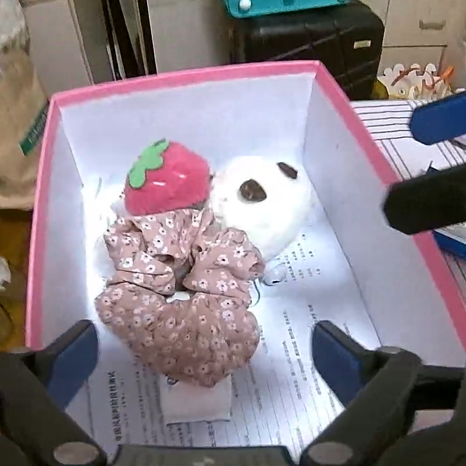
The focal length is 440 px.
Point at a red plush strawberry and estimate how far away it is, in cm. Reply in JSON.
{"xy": [167, 178], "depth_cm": 27.8}
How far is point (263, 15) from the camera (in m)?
0.85
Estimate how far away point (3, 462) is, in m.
0.05
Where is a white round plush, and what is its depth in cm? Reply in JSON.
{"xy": [263, 205], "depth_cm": 27.9}
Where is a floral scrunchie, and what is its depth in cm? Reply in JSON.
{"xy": [181, 298], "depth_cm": 24.9}
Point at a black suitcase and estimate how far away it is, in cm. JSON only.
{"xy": [312, 39], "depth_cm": 85.0}
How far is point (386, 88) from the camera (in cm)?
120.2
